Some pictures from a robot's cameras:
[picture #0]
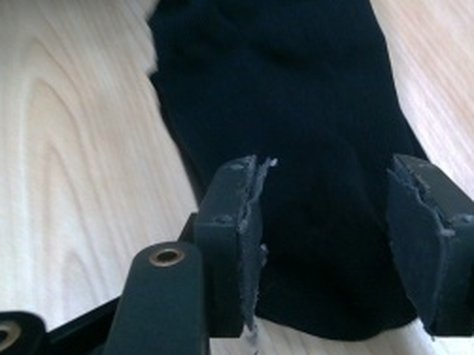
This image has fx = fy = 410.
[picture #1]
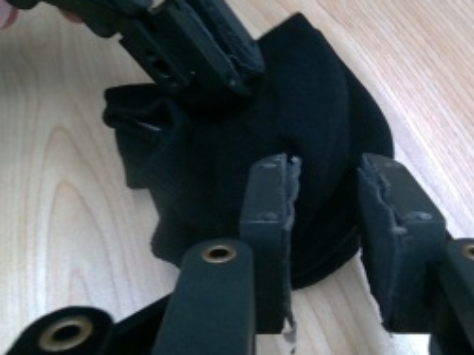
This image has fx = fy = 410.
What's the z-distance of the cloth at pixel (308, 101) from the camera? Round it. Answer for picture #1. 12 centimeters
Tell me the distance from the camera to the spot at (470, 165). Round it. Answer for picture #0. 13 centimeters
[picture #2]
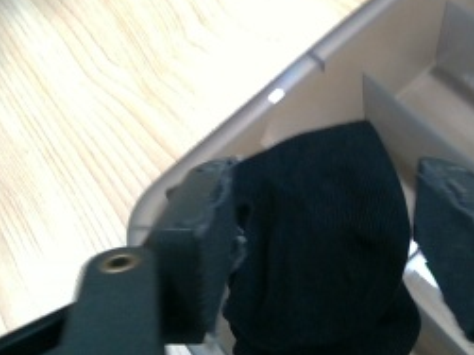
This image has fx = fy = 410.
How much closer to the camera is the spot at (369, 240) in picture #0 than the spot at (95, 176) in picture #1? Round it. 6 centimeters
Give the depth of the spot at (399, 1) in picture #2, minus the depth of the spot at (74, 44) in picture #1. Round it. -4 centimeters
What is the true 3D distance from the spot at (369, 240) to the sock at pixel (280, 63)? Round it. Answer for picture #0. 9 centimeters
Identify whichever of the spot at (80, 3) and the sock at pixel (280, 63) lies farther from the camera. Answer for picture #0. the spot at (80, 3)
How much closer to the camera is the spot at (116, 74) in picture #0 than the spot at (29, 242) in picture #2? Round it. 8 centimeters
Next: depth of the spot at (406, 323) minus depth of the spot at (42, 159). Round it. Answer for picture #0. -7 centimeters
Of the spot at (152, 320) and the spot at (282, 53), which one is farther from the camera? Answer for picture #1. the spot at (282, 53)
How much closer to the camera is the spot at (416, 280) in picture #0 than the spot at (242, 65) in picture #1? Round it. 4 centimeters
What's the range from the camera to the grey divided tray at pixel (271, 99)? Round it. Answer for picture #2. 16 centimeters
